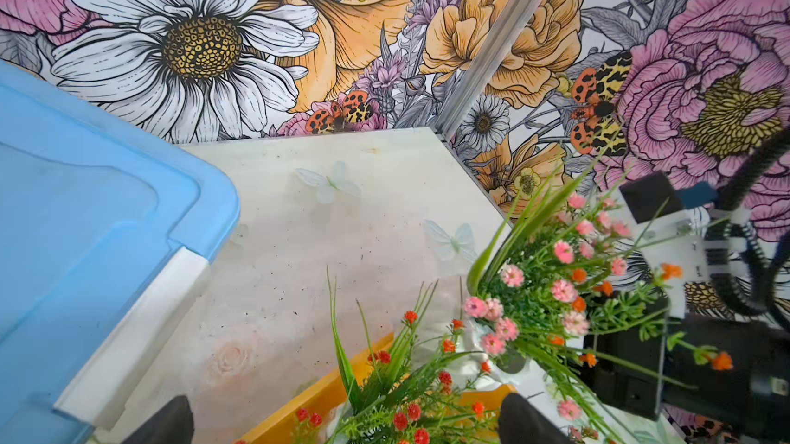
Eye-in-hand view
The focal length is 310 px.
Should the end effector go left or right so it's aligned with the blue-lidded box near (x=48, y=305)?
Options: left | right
left
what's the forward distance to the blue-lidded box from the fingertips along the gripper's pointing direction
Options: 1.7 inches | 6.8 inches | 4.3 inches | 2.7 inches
2.7 inches
